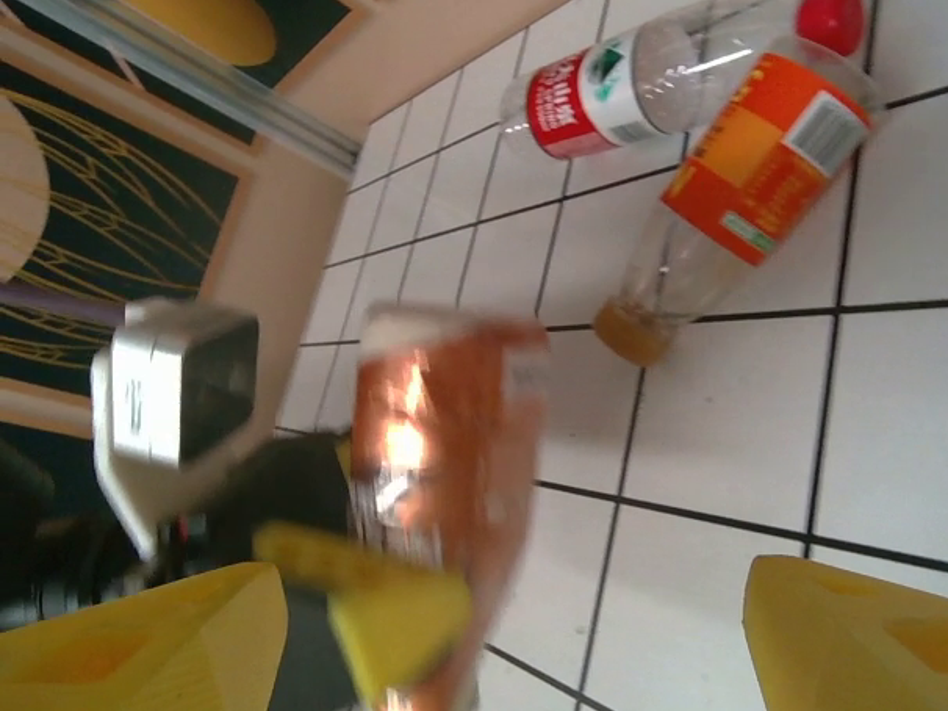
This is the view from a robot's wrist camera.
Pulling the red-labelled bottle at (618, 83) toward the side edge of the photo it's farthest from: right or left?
left

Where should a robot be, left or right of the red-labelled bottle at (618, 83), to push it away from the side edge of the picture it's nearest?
right

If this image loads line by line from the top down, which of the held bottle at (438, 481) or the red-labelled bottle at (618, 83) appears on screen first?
the red-labelled bottle

